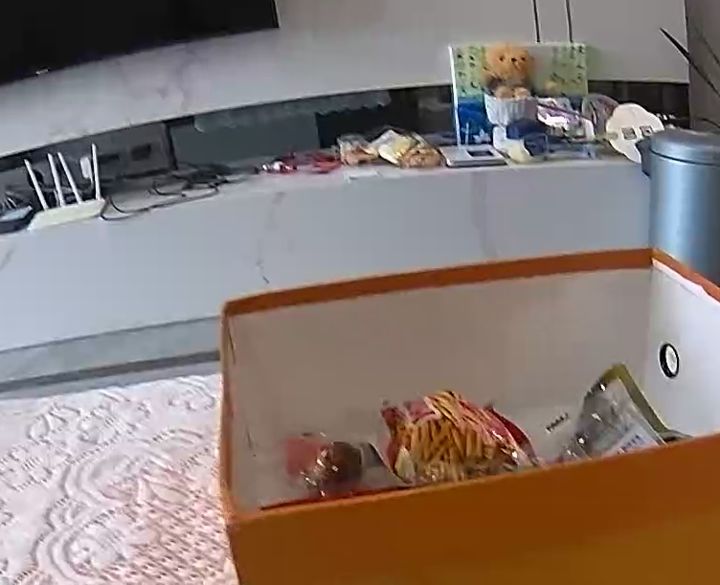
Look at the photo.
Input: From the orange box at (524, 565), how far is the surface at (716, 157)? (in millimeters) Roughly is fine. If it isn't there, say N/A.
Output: 1470 mm
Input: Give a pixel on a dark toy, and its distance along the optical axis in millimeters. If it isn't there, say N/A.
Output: N/A
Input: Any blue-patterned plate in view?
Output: no
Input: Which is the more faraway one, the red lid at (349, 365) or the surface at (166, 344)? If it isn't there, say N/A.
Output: N/A
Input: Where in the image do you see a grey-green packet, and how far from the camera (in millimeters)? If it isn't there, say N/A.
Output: (615, 420), 374 mm
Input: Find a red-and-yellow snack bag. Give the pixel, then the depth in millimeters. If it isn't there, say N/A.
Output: (457, 435), 368 mm
